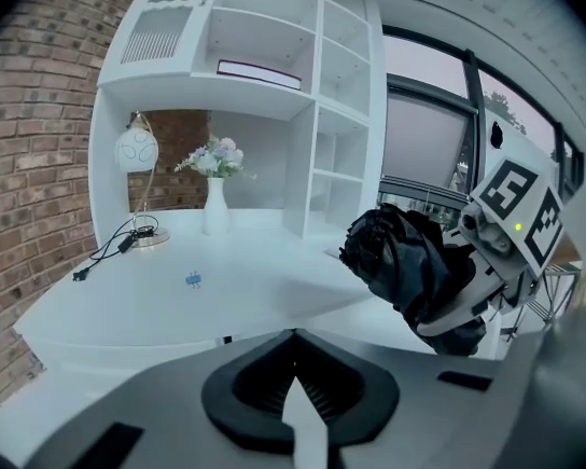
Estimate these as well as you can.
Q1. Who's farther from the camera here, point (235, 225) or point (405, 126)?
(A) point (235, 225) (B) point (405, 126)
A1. (B)

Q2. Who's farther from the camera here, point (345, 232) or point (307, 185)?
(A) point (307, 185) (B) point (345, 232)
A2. (B)

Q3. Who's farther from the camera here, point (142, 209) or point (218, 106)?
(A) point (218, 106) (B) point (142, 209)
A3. (B)

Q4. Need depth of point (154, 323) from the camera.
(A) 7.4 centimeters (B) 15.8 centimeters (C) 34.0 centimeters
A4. (B)

